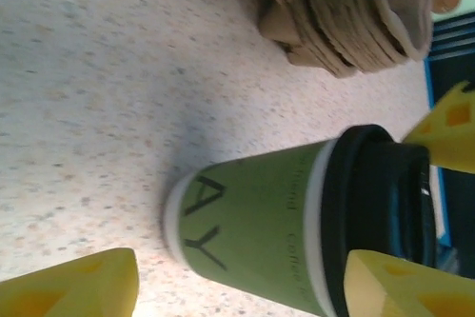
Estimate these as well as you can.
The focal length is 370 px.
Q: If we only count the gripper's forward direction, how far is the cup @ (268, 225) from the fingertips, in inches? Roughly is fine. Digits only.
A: 2
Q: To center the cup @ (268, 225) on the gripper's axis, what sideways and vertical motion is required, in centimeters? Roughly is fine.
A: right by 1, down by 3
